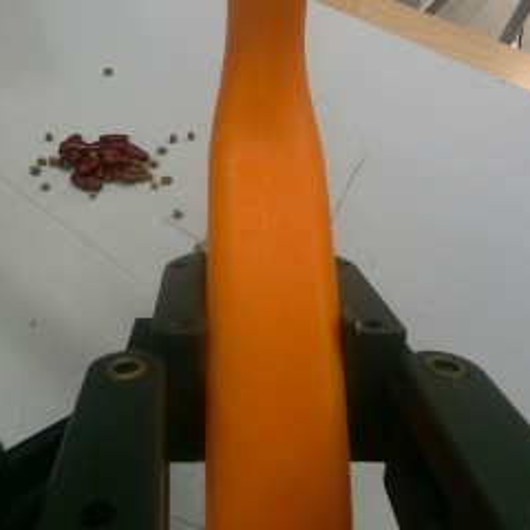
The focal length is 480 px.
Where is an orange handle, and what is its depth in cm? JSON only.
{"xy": [277, 407], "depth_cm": 7.5}
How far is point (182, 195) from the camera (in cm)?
26.0
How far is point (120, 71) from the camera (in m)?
0.321
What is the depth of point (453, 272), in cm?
24.4
